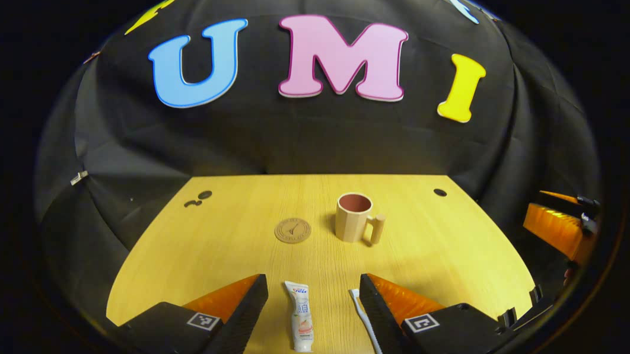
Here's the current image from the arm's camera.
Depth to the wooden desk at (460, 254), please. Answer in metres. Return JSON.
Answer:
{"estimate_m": 0.327}
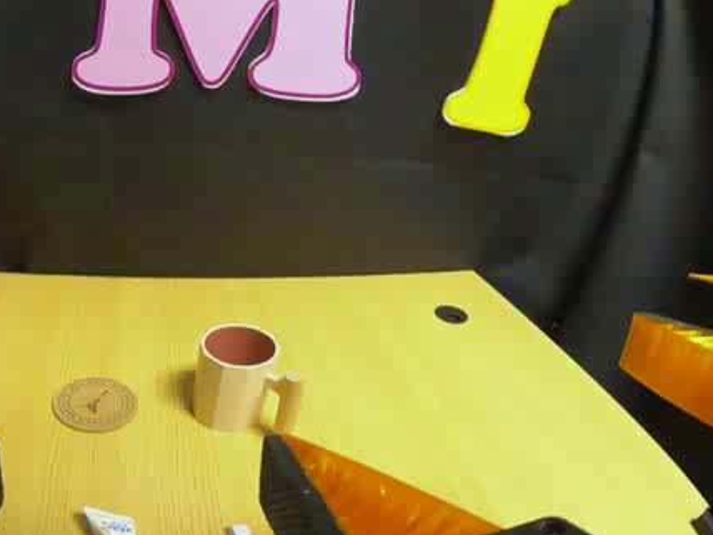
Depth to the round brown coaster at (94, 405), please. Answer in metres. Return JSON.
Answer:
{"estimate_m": 0.480}
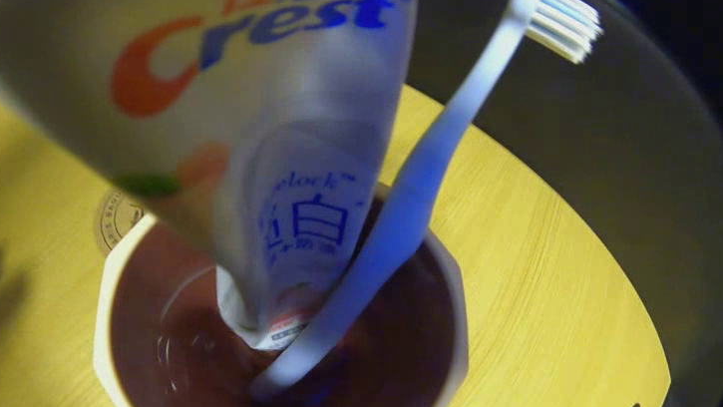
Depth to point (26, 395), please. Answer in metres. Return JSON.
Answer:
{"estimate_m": 0.084}
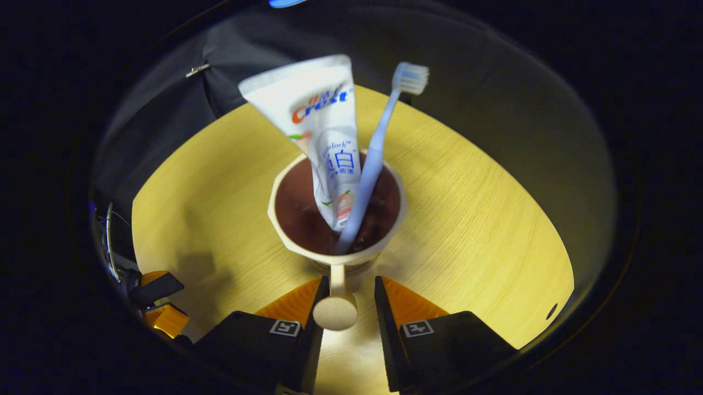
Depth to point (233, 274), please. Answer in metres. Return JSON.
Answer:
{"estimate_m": 0.169}
